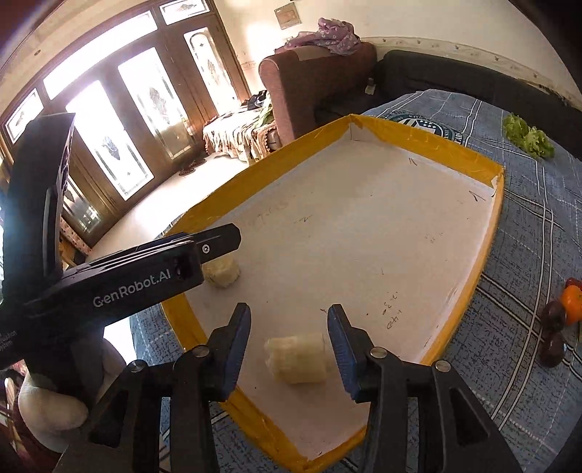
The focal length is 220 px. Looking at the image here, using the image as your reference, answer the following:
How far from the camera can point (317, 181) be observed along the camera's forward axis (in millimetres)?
248

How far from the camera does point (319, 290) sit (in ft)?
0.541

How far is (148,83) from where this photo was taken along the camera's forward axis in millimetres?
1724

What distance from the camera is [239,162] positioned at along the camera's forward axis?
2.118 m

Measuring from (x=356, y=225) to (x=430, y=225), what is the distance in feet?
0.234

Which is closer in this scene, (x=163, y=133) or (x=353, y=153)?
(x=353, y=153)

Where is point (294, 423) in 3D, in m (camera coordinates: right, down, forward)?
(0.005, 0.106, 0.108)

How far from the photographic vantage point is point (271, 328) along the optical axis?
154mm

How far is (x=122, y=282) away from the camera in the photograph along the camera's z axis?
0.220 ft

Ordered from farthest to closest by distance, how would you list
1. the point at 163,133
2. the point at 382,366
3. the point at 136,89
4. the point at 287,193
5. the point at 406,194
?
the point at 163,133 > the point at 136,89 > the point at 287,193 > the point at 406,194 > the point at 382,366

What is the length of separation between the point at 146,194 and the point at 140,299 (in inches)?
123.48

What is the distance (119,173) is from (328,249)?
302.1 cm

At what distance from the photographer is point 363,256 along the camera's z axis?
174 millimetres

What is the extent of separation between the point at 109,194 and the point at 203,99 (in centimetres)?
174.7

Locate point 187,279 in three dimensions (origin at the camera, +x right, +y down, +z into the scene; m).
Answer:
(-0.042, 0.012, 0.088)

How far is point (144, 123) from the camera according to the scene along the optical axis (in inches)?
78.34

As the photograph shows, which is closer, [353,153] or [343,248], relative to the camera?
[343,248]
